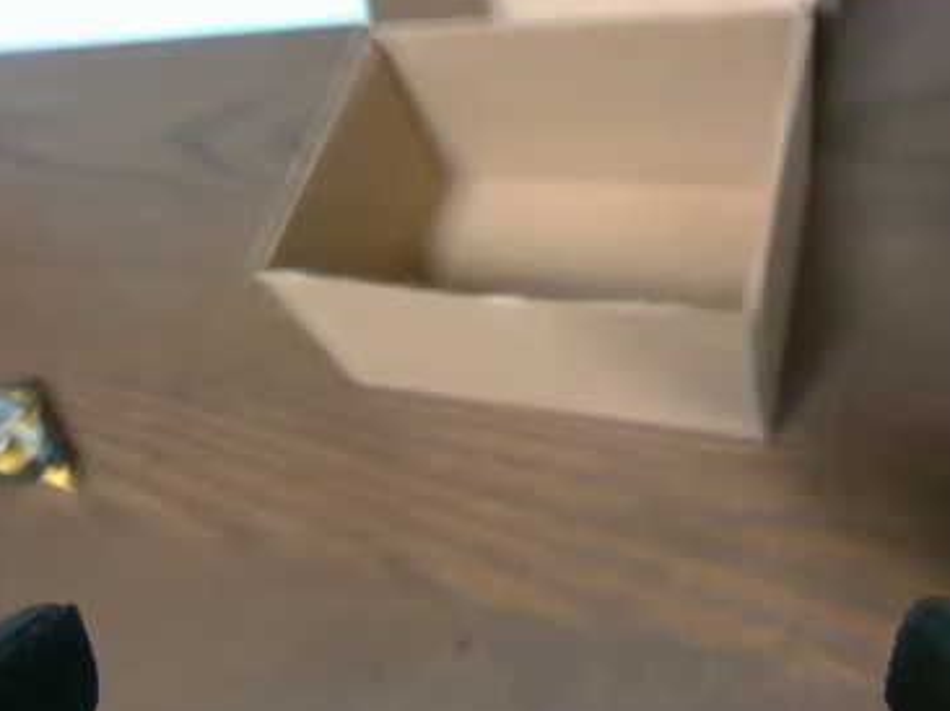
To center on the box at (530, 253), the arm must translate right.
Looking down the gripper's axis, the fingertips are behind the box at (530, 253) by 33.0 centimeters.
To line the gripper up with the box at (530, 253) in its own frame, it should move 2.0 centimeters to the right and 5.5 centimeters down.
